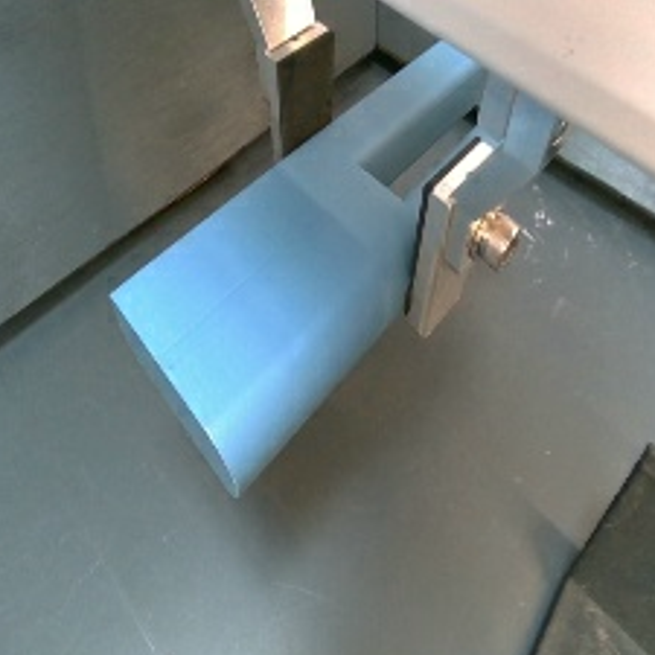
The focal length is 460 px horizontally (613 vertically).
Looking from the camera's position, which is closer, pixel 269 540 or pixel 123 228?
pixel 269 540

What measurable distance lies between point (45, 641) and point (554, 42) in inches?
7.00

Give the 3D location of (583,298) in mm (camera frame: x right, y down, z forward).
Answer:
(120, -10, 211)

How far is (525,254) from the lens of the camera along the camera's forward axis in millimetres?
223

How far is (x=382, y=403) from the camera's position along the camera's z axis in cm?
18.4

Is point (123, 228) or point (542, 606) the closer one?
point (542, 606)

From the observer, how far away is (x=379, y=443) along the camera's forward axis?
0.18 meters

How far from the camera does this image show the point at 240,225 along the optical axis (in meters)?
0.14

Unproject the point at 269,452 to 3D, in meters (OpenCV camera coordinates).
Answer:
(-0.015, 0.024, 0.115)

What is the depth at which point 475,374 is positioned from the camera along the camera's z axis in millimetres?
191

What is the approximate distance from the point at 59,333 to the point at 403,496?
0.15m

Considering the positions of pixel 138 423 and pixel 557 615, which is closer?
pixel 557 615

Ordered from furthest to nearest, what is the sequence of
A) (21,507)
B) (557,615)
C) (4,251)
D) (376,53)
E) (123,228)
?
1. (376,53)
2. (123,228)
3. (4,251)
4. (21,507)
5. (557,615)

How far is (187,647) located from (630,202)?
0.812 feet

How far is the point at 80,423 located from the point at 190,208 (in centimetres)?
9.7

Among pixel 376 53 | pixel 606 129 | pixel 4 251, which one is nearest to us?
pixel 606 129

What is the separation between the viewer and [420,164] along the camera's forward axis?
0.833ft

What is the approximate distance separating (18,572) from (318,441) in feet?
0.35

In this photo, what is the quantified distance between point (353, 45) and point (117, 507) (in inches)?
9.38

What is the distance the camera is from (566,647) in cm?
13.7

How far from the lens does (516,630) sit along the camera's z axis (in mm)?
145

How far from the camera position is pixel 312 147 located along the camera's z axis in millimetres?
155

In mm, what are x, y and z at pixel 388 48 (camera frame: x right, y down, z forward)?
(39, -136, 293)
